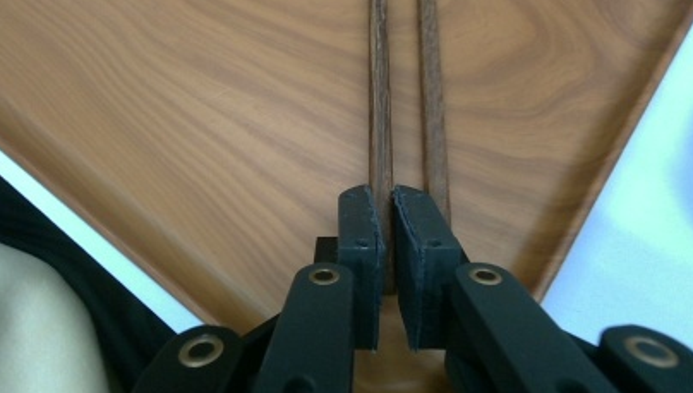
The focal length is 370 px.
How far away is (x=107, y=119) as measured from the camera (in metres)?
0.13

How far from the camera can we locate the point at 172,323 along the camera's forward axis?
0.11m

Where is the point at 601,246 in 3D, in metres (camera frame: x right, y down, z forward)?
(0.078, 0.015, 0.112)

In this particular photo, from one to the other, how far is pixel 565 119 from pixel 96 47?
0.560 ft

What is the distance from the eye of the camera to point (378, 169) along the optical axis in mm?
116

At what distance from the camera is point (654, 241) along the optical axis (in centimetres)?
11.2

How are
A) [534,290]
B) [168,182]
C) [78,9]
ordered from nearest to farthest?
[534,290], [168,182], [78,9]

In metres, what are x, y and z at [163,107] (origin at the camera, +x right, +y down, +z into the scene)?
(-0.064, -0.031, 0.130)

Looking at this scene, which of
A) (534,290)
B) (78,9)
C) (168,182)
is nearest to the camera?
(534,290)

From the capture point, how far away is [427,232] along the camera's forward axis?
77 millimetres

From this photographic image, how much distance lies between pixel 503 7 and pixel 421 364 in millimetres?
129

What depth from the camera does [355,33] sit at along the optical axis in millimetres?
137

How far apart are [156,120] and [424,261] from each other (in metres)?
0.11

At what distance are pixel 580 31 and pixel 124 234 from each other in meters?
0.17

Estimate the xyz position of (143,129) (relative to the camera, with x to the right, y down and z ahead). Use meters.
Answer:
(-0.070, -0.023, 0.128)

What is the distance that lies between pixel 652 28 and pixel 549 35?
0.04 m

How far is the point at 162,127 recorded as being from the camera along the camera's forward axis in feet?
0.42

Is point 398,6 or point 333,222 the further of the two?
point 398,6

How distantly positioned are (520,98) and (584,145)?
25 millimetres

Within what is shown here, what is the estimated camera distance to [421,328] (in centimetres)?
7.6

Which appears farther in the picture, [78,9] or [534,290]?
[78,9]

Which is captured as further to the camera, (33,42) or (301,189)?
(33,42)

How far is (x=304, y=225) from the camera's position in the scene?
0.12 meters
